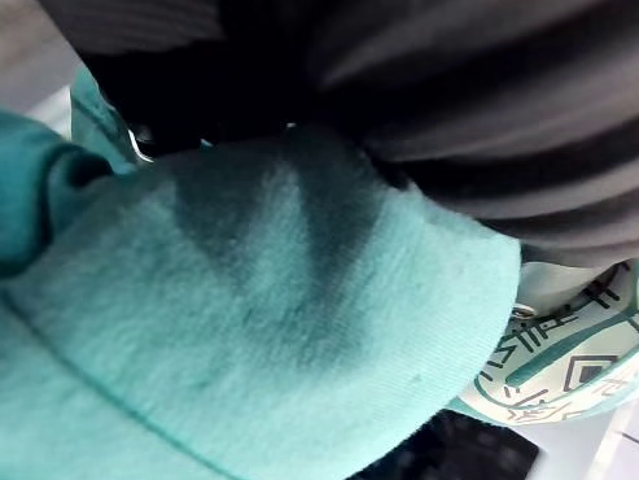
So is the spot at pixel [110, 52] further from the camera than 4 inches, would you say?
(A) No
(B) Yes
Answer: A
What's the camera's distance to the spot at pixel [385, 449]?
(A) 6 inches
(B) 3 inches
Answer: B
The spot at pixel [215, 17] is how far from the spot at pixel [239, 174]?
(A) 2 inches
(B) 3 inches
(C) 1 inch
Answer: C
Distance of the spot at pixel [113, 29] from the lens?
(A) 4 inches
(B) 3 inches
Answer: B
Please verify whether the lens is less than 5 inches from the spot at pixel [239, 174].
(A) Yes
(B) No
Answer: A
